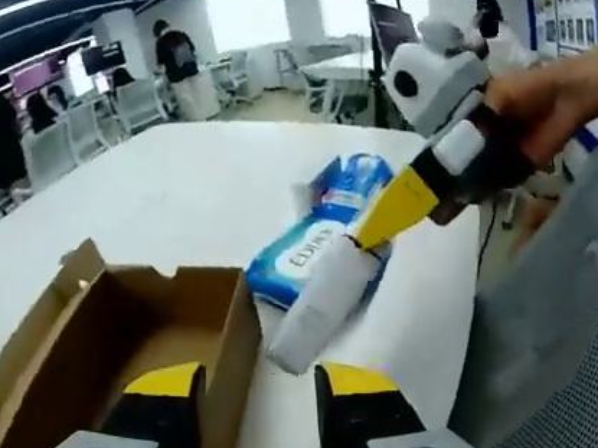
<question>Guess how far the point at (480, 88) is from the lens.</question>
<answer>6.9 in</answer>
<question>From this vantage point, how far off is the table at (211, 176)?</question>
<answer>24.1 in</answer>
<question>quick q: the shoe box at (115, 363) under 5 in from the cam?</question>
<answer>No</answer>
